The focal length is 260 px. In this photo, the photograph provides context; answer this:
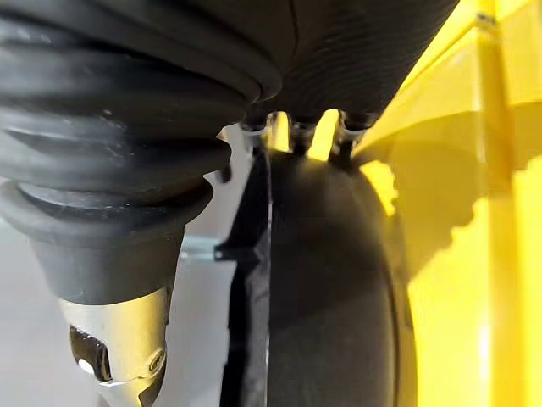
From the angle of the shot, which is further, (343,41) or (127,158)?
(343,41)

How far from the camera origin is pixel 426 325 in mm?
120

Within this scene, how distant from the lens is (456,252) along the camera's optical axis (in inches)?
4.51

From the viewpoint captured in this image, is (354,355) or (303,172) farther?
(303,172)

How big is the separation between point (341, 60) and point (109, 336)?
0.101 meters

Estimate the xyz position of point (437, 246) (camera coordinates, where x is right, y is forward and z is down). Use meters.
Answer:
(0.081, 0.122, 0.015)

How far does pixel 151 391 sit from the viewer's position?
8.6cm

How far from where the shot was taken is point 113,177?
48 millimetres

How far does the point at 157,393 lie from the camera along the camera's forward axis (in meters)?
0.091

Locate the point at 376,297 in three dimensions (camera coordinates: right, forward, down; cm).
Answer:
(4.2, 9.8, 3.1)

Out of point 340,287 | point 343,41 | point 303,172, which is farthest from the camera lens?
point 303,172

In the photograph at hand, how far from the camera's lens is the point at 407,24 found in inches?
2.56

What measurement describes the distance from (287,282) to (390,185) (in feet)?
0.315

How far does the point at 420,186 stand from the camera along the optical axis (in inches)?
5.28

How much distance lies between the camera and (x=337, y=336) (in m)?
0.085

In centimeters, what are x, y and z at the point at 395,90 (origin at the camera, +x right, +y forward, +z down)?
(4.7, 9.4, -4.5)

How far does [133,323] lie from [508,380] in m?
0.132

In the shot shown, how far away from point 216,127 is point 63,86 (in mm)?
31

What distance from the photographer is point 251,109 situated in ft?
0.332

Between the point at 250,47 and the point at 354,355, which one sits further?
the point at 354,355

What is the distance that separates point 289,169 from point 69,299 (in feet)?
0.306

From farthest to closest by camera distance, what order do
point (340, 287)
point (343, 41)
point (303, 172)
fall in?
point (303, 172)
point (340, 287)
point (343, 41)
